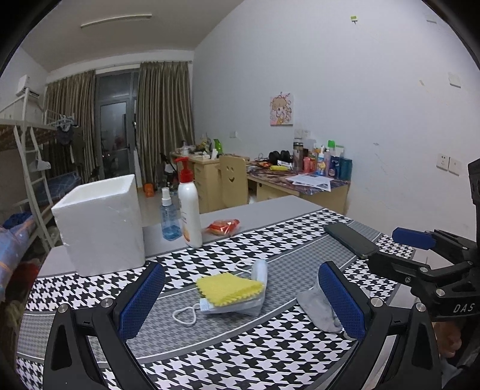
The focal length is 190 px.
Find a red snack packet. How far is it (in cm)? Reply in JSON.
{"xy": [220, 226], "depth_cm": 45.2}
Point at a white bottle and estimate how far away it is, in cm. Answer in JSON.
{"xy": [187, 190], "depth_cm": 35.6}
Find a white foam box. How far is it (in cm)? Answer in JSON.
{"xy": [99, 218], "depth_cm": 25.2}
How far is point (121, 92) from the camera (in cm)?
255.8
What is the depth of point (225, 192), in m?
1.44
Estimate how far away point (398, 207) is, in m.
0.83
